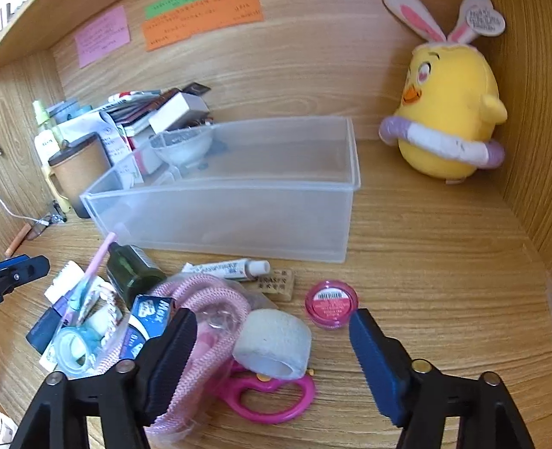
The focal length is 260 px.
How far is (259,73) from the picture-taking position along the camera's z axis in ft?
1.194

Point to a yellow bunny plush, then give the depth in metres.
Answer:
(445, 126), 0.213 metres

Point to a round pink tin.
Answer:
(331, 305)

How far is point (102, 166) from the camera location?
1.055 feet

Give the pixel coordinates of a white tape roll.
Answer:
(274, 344)

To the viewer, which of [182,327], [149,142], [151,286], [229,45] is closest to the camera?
[182,327]

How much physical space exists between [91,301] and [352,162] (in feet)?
0.800

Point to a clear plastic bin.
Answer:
(234, 216)

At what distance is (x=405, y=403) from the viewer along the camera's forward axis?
0.185 ft

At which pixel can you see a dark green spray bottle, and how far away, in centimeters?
(136,269), 17.2 centimeters

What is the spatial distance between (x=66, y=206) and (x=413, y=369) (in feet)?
1.737

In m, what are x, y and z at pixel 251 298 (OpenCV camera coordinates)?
(-0.016, 0.047, 0.165)

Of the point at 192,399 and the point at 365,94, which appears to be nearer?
the point at 192,399

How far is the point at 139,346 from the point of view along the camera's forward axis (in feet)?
0.408

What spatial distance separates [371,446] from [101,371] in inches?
6.30

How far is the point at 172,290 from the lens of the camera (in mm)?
168

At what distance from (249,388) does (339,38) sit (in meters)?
0.420

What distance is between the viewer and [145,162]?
0.307 meters

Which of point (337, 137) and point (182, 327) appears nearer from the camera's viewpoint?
point (182, 327)

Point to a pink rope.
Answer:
(200, 314)

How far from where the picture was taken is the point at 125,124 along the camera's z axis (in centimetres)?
33.5

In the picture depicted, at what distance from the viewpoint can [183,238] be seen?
0.226m

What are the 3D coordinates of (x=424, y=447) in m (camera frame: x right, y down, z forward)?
(0.035, 0.050, 0.037)
